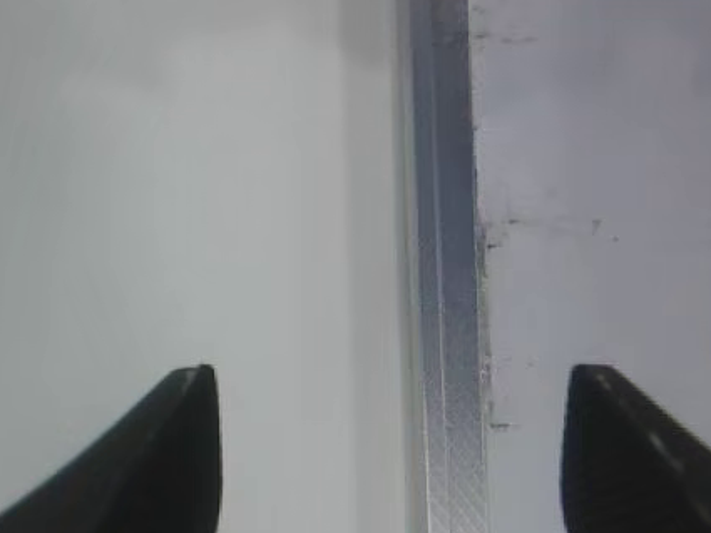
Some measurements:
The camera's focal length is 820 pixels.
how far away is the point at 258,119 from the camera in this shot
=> 218 mm.
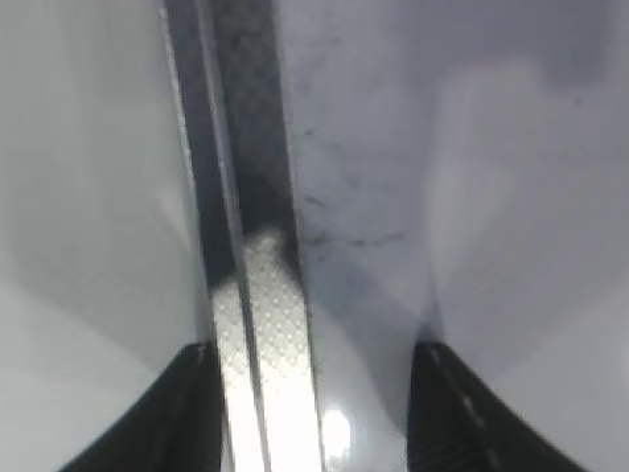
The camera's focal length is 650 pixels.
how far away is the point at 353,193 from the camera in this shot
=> 111 mm.
